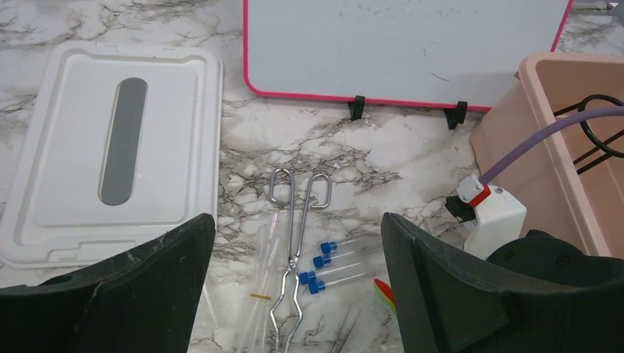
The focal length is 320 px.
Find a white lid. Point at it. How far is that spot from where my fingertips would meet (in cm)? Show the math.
Where the fingertips would meet: pixel (299, 220), depth ≈ 14.9 cm
White lid: pixel (154, 178), depth ≈ 36.4 cm
Ahead = object depth - fingertip depth = 36.4 - 14.9 = 21.5 cm
Right of the fingertips ≈ -17.7 cm
Down from the fingertips ≈ -2.1 cm
Straight-line distance = √(ahead² + right² + down²) = √(21.5² + (-17.7)² + (-2.1)²) = 27.9 cm
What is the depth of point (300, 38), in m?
0.398
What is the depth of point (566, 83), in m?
0.390
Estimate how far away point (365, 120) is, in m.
0.457
